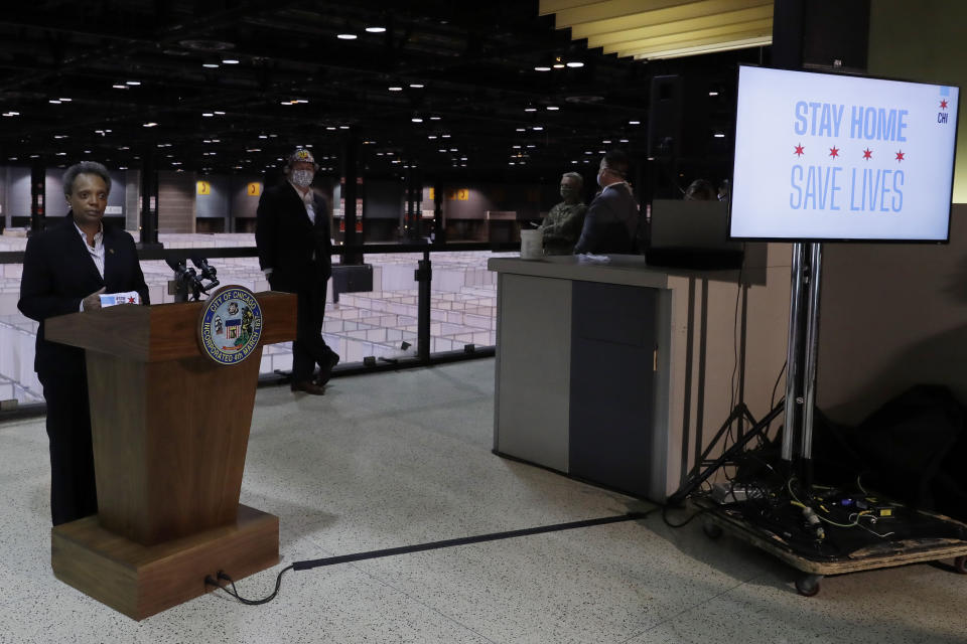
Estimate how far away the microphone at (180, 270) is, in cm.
268.4
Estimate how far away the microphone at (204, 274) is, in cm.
270.7
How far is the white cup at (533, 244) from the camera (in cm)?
425.4
